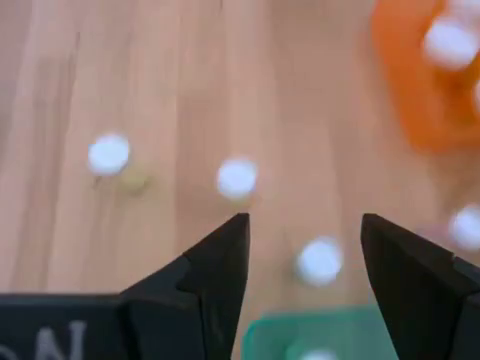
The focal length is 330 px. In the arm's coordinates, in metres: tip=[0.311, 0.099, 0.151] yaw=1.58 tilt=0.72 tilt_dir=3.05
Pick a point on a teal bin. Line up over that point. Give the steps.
Teal bin: at (342, 333)
Where the gripper would land: (266, 273)
Offset right in the picture ≈ 0.061 m
Offset up in the picture ≈ -0.046 m
Picture right, in the arm's axes = (cos(yaw), sin(yaw)) = (cos(1.58), sin(1.58)) = (-0.009, 1.000)
Picture up, in the arm's axes = (-sin(yaw), cos(yaw)) = (-1.000, -0.009)
Move = offset right · picture right + offset up · picture up = 0.061 · (-0.009, 1.000) + (-0.046) · (-1.000, -0.009) = (0.045, 0.061) m
Target = tip + move = (0.311, 0.099) + (0.045, 0.061) = (0.356, 0.160) m
Length of the move = √(0.045² + 0.061²) = 0.076 m
Lined up before moving (within 0.02 m)? 0.076 ≥ 0.02, so no
